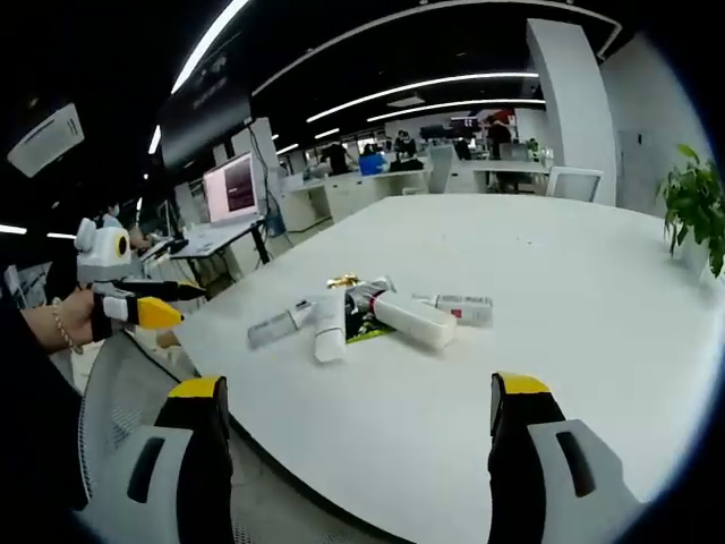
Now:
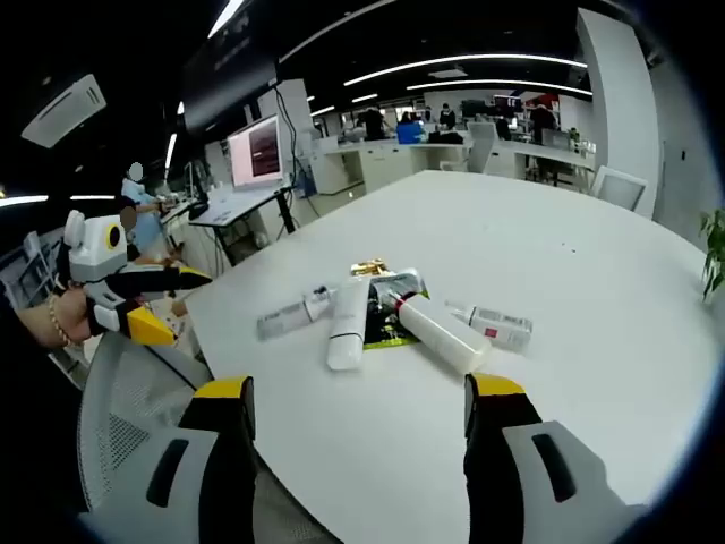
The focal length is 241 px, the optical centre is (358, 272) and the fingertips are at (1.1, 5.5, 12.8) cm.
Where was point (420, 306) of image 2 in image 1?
[391, 300]
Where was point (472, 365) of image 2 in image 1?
[443, 341]
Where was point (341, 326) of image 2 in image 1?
[324, 325]
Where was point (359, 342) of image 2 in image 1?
[342, 336]
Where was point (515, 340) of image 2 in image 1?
[479, 316]
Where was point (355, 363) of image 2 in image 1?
[340, 352]
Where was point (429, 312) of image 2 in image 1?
[400, 304]
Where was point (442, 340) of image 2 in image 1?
[413, 323]
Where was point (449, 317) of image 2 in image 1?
[418, 305]
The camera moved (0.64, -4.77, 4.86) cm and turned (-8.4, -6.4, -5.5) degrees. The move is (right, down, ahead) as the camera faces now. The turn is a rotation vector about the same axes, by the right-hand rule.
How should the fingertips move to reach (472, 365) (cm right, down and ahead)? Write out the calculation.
In image 1: (443, 341)
Lens distortion: too large to triangulate
Depth ≈ 22.6 cm
Right of the camera ≈ 12.4 cm
Down from the camera ≈ 10.0 cm
Offset = (right, down, depth) - fingertips = (12.4, 10.0, 22.6) - (1.1, 5.5, 12.8) = (11.3, 4.5, 9.8) cm
Between the fingers? no
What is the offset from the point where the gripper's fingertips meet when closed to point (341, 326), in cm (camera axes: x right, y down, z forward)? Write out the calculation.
In image 1: (324, 325)
Lens distortion: small
Corrected for the turn = (324, 325) rotated by (8.4, 6.4, 5.5) degrees = (348, 286)
Parallax in y = 286 - 326 = -40 px
Pixels from centre = 286 - 272 = 14 px
Depth = (focal length · move down - pixels from centre · move ahead) / parallax = (241 · (-4.77) - 14 · 4.86) / (-40) = (-1149.57 - 68.04) / (-40) = -1217.61 / (-40) = 30.4 cm
Right of the camera ≈ -2.2 cm
Down from the camera ≈ 7.0 cm
Offset = (right, down, depth) - fingertips = (-2.2, 7.0, 30.4) - (1.1, 5.5, 12.8) = (-3.3, 1.5, 17.6) cm
Between the fingers? no
